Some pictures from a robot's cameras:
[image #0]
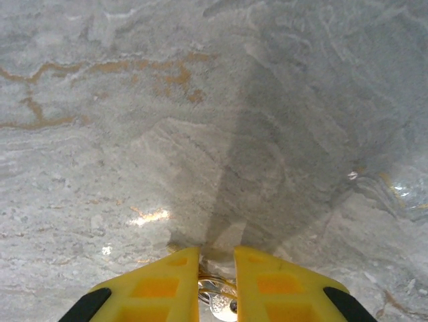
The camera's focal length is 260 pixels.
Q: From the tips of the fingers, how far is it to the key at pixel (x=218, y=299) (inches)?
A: 0.8
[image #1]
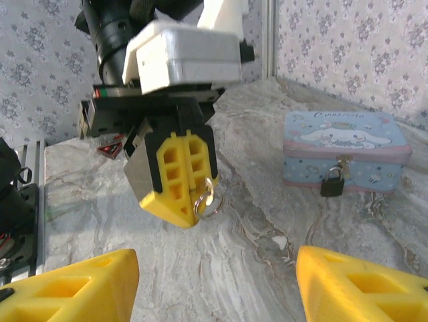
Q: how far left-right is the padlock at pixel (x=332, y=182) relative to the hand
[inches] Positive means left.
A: -6.9
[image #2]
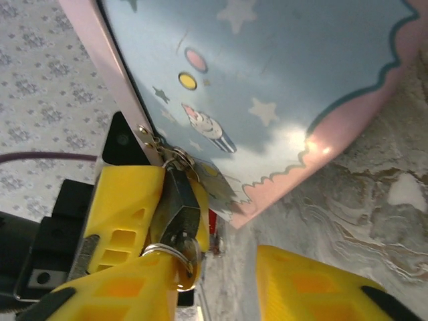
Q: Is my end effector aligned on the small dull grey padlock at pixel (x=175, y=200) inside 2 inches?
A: yep
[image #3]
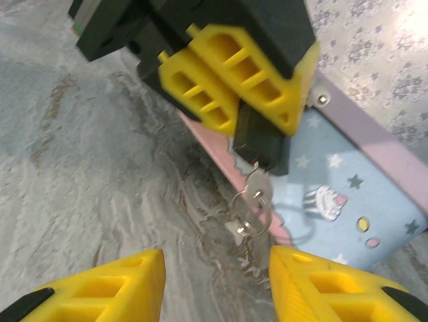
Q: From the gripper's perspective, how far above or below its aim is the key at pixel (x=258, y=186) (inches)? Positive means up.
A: 0.5
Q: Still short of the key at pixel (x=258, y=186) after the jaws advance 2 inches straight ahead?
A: nope
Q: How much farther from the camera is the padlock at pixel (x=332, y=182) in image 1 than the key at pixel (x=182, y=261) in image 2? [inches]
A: 11.8
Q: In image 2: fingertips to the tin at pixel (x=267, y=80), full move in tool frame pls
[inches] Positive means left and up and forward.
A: (-0.4, 2.5, -0.7)
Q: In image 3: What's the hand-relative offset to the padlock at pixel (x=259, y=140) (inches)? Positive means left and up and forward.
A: (-0.7, 1.3, 1.3)
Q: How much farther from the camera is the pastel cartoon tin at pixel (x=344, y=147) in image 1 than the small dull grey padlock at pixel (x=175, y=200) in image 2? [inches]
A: 11.2
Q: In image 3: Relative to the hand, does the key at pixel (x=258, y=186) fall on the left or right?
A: right
